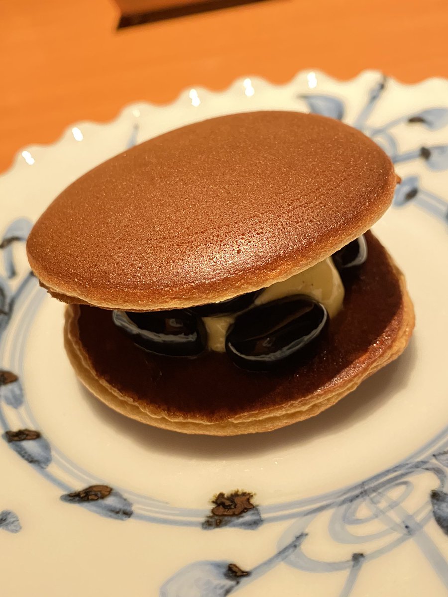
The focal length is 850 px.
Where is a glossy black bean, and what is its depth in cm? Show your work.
Location: (276, 333)
Edge pixels: (227, 353), (326, 310)
Apparent span = √((326 − 227)² + (353 − 310)²) = 108 px
True span ≈ 1.9 cm
Depth = focal length × true span ÷ apparent span = 850 × 1.9 ÷ 108 = 15.0 cm
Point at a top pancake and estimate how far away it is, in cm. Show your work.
Location: (212, 210)
Edge pixels: (30, 260), (388, 162)
Apparent span = √((388 − 30)² + (260 − 162)²) = 371 px
True span ≈ 6.3 cm
Depth = focal length × true span ÷ apparent span = 850 × 6.3 ÷ 371 = 14.4 cm
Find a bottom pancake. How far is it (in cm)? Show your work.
Location: (241, 390)
Edge pixels: (90, 390), (411, 332)
Apparent span = √((411 − 90)² + (390 − 332)²) = 326 px
True span ≈ 6.0 cm
Depth = focal length × true span ÷ apparent span = 850 × 6.0 ÷ 326 = 15.6 cm
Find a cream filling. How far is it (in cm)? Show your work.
Location: (297, 283)
Edge pixels: (208, 332), (339, 276)
Apparent span = √((339 − 208)² + (332 − 276)²) = 142 px
True span ≈ 2.6 cm
Depth = focal length × true span ÷ apparent span = 850 × 2.6 ÷ 142 = 15.6 cm
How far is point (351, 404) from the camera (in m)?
0.158
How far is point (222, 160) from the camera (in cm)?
15.0
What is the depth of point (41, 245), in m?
0.151
